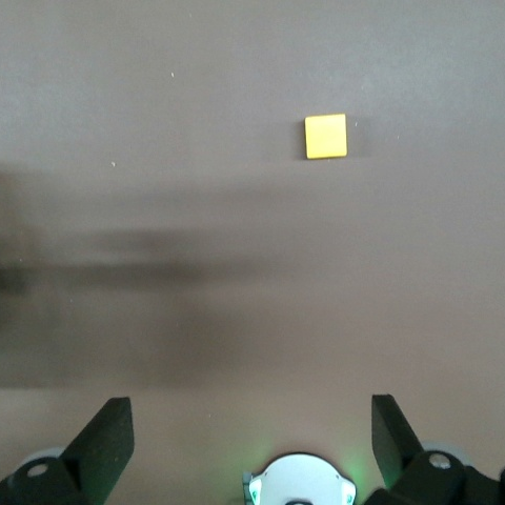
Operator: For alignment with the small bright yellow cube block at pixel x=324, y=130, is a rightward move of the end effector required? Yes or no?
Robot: yes
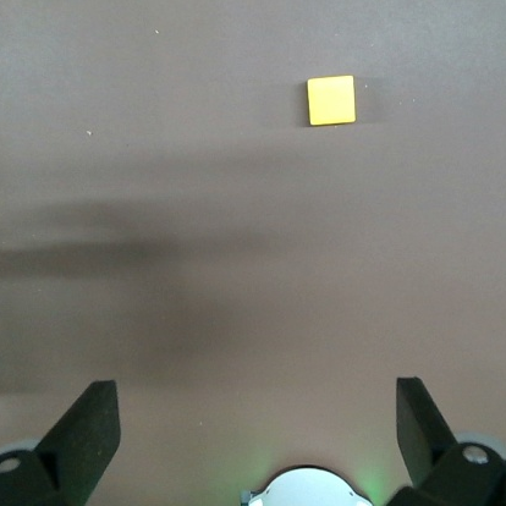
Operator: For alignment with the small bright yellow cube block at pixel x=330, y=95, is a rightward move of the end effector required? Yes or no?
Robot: yes
